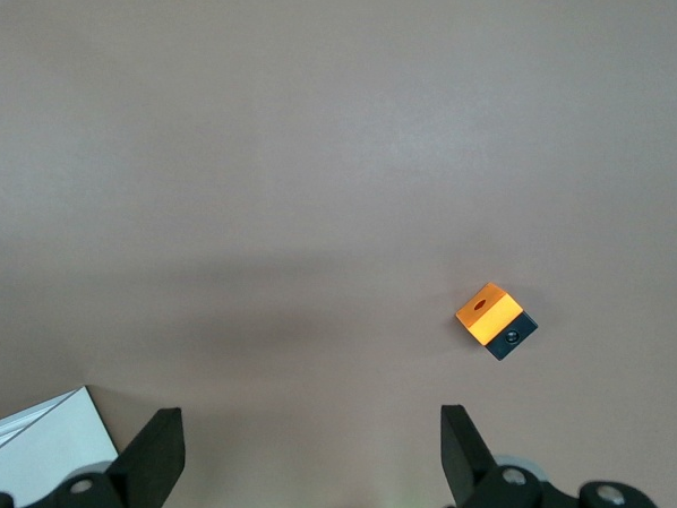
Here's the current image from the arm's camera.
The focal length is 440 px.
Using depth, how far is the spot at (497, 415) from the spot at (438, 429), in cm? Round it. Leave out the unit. 9
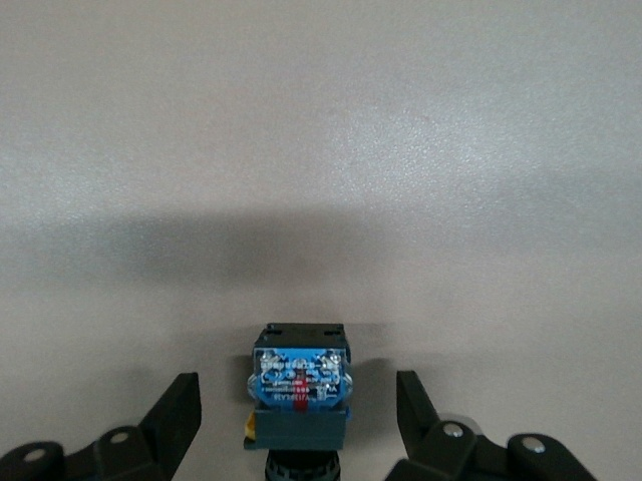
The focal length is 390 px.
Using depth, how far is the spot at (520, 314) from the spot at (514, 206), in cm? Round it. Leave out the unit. 4
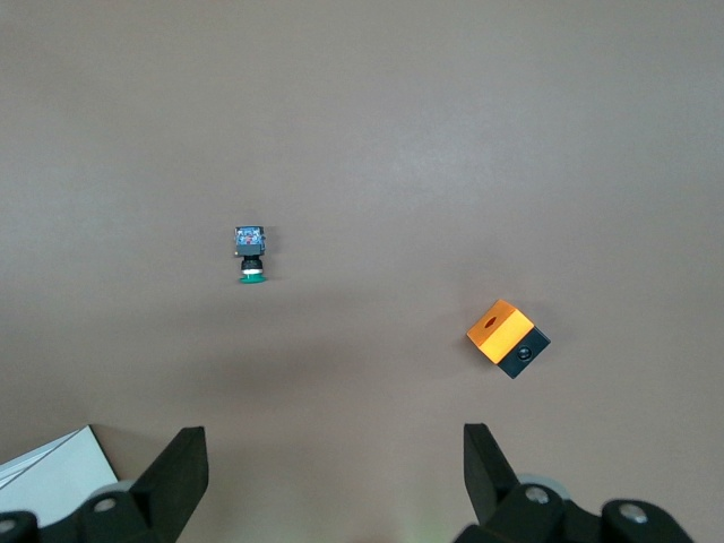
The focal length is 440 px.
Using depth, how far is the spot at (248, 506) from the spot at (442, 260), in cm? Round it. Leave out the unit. 48
